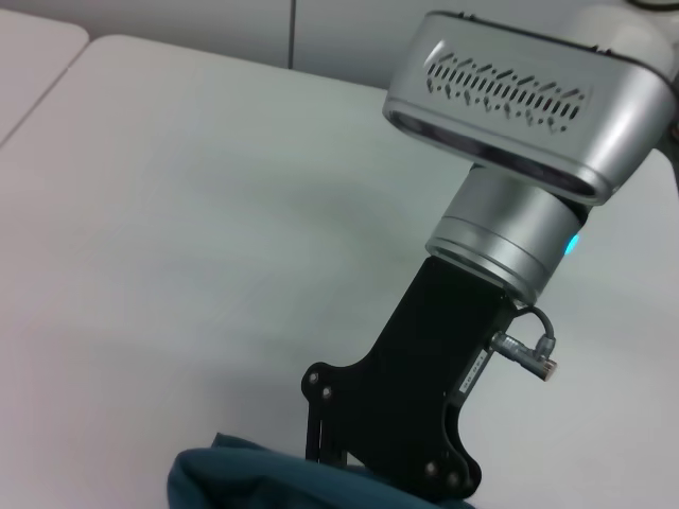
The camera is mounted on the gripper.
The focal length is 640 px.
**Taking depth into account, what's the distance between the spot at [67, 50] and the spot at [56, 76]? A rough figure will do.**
4 centimeters

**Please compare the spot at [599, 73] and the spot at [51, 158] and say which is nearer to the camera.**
the spot at [599, 73]

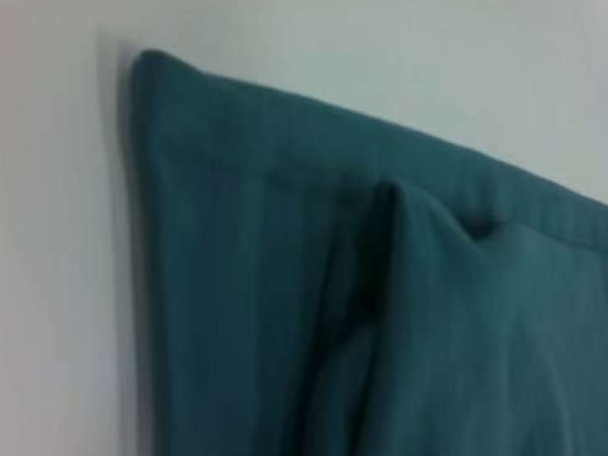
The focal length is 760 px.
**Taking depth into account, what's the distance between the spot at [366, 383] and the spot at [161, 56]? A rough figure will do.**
10 centimeters

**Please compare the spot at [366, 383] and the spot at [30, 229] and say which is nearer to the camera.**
the spot at [30, 229]

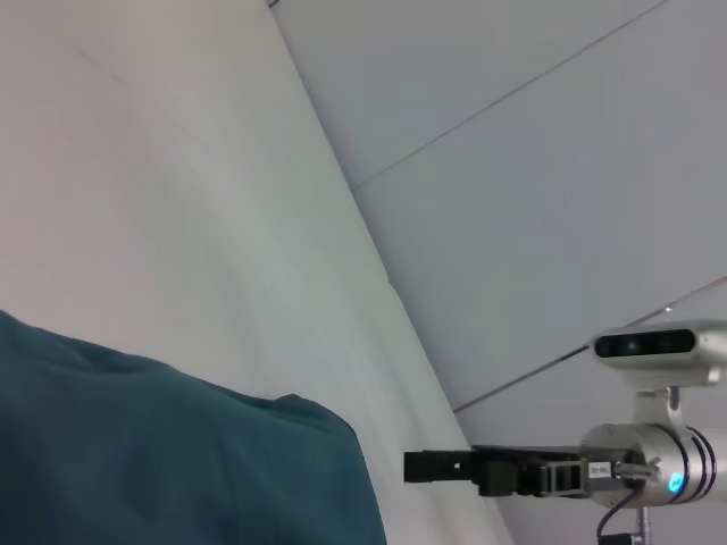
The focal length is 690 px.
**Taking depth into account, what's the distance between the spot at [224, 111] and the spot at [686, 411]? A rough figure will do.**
64 centimeters

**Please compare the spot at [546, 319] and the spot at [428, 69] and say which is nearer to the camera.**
the spot at [546, 319]

